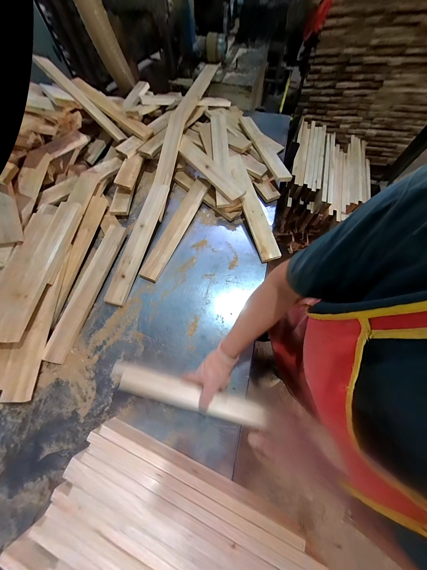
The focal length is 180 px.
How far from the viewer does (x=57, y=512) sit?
382 mm

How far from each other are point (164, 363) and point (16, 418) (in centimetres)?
43.2

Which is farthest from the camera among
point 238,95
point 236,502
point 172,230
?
point 238,95

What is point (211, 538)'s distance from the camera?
14.31 inches

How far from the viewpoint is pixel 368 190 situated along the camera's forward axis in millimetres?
1108

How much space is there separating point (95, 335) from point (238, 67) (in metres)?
1.716

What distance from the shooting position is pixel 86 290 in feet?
2.027

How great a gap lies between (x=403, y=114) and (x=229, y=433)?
2.333m

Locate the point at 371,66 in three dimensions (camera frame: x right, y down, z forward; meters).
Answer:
(1.007, -1.393, 1.163)

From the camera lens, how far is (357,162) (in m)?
1.095

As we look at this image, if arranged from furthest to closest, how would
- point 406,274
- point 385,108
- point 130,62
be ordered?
point 385,108
point 130,62
point 406,274

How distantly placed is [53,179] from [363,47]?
191.9 cm

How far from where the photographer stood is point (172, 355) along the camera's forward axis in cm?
55.4

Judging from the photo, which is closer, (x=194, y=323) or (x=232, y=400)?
(x=232, y=400)

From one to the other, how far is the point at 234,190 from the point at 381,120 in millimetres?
1804

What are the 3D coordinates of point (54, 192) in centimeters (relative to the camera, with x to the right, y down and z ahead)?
(-67.2, -39.1, 77.2)

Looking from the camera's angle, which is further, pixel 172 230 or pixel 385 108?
pixel 385 108

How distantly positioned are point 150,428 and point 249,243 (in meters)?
0.669

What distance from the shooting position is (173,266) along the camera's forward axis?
674mm

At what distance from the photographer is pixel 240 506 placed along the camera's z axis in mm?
380

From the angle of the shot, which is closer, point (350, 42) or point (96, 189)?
point (96, 189)

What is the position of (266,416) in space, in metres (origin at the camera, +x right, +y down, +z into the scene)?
(0.126, 0.314, 0.436)

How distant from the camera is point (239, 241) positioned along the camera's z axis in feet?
2.380
